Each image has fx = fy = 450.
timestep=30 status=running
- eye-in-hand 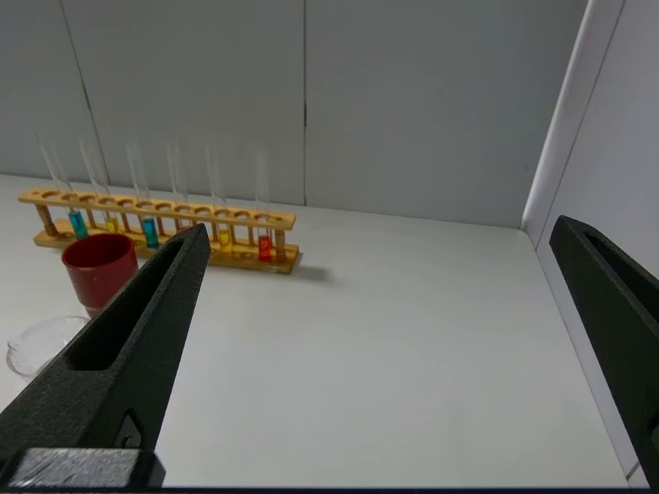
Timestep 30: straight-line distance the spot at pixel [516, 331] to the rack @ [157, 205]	53.7cm.
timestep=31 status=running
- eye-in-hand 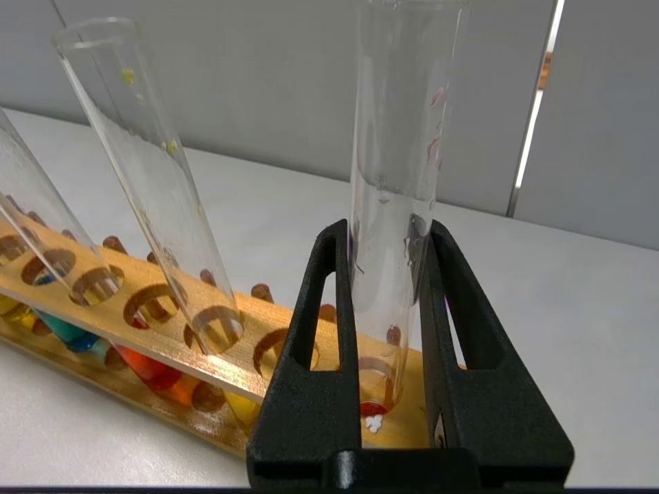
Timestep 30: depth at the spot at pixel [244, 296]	63.4cm.
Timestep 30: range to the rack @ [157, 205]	66.2cm.
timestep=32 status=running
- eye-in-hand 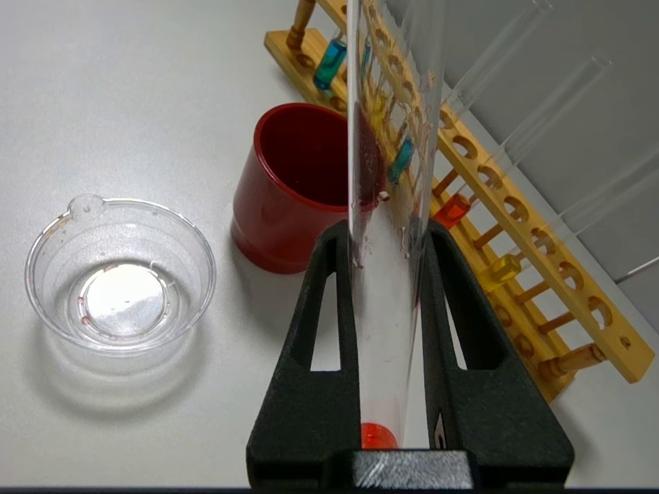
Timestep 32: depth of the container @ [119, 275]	27.1cm.
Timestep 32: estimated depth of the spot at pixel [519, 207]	32.5cm.
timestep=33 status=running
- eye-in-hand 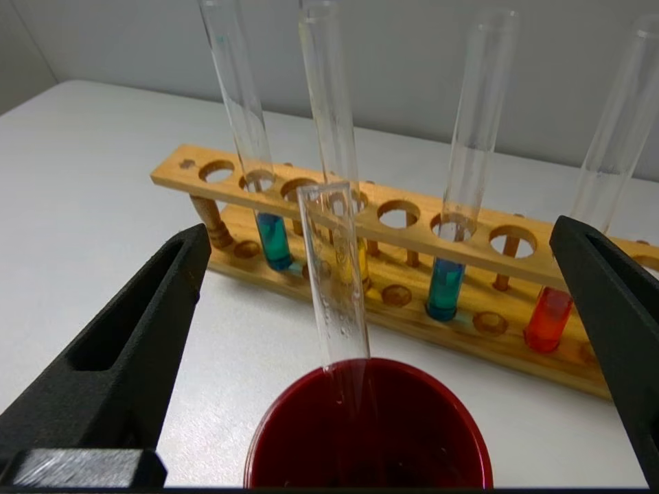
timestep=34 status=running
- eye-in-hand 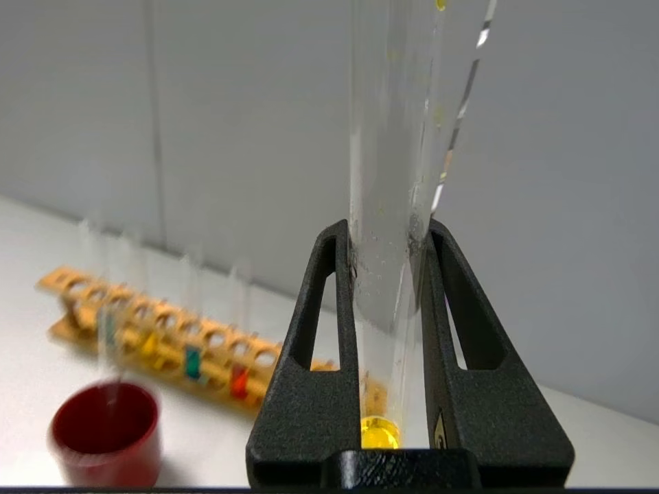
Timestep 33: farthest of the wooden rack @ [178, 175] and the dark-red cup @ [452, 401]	The wooden rack.
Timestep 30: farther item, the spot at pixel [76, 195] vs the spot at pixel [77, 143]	The spot at pixel [77, 143].
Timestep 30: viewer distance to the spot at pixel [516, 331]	59.2cm.
